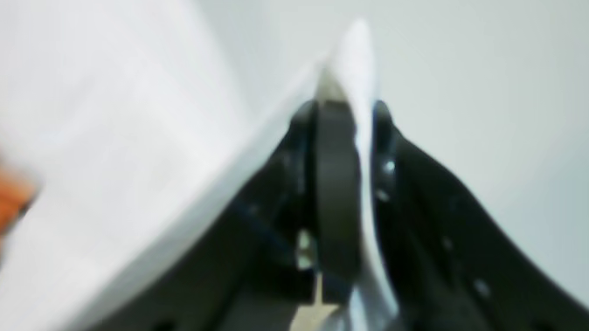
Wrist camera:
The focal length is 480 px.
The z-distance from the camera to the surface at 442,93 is 26.8 centimetres.
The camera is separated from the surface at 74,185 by 24.0 centimetres.
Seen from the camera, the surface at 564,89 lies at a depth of 27.1 centimetres.
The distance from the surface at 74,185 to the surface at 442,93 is 19.3 centimetres.
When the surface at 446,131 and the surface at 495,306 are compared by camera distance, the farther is the surface at 446,131.
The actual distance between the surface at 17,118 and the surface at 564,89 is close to 29.1 centimetres.
